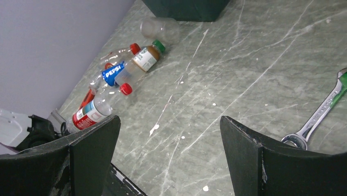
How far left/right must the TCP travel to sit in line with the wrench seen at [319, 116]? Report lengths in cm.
22.3 centimetres to the right or so.
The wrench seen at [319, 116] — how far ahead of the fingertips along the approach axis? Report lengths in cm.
Something like 6.9 centimetres.
